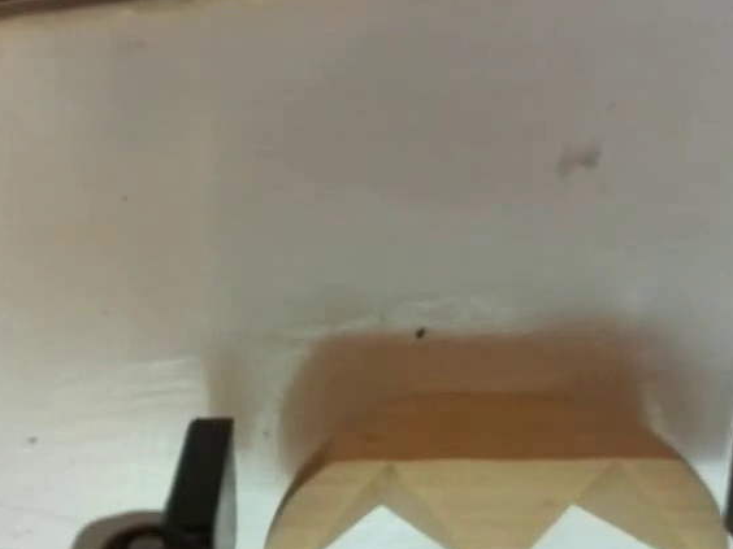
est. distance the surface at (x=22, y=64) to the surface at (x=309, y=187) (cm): 4.8
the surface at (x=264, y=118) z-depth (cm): 14.9
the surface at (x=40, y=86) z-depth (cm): 14.7
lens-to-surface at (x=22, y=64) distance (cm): 14.5
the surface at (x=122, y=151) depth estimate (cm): 15.1
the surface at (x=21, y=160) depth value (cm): 15.1
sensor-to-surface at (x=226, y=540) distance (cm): 13.9
